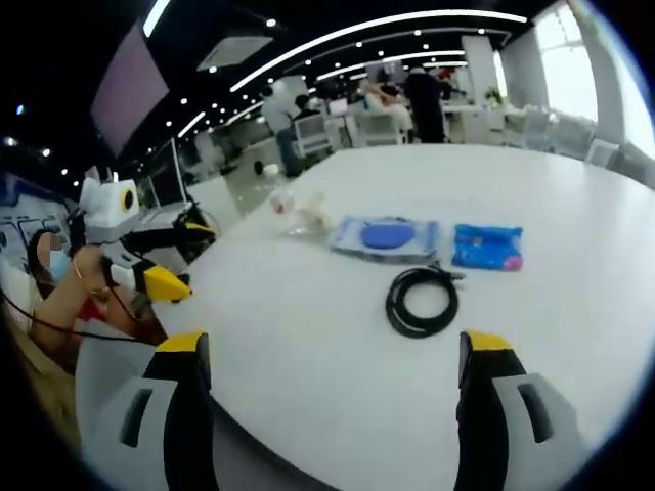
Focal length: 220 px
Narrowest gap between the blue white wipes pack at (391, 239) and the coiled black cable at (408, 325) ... 0.021 m
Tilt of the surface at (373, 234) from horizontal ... 2 degrees
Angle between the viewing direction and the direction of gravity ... 56 degrees
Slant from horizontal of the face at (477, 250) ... 13 degrees
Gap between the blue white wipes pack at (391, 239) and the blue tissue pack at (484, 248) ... 0.030 m
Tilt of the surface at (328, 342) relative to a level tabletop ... 0 degrees
